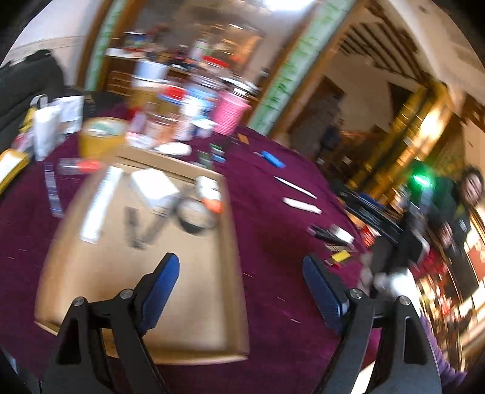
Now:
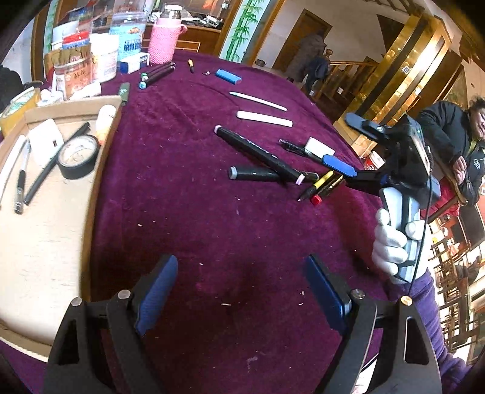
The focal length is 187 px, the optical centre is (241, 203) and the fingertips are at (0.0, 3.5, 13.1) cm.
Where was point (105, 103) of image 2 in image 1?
[204, 174]
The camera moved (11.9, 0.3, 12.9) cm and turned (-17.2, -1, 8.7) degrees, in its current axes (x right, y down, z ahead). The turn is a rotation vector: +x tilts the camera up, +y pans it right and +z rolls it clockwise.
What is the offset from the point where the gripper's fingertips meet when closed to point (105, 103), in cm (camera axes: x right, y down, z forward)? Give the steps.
Same point in image 1: (204, 174)
Lens distortion: too large to triangulate
Depth by eye ≈ 18.3 cm
Right of the camera ≈ -19.3 cm
Down from the camera ≈ -14.2 cm
From the fingertips = (right, down, depth) - fingertips = (-19.3, -14.2, 18.3) - (0.0, 3.5, 13.1) = (-19.3, -17.7, 5.2) cm
Between the fingers? no
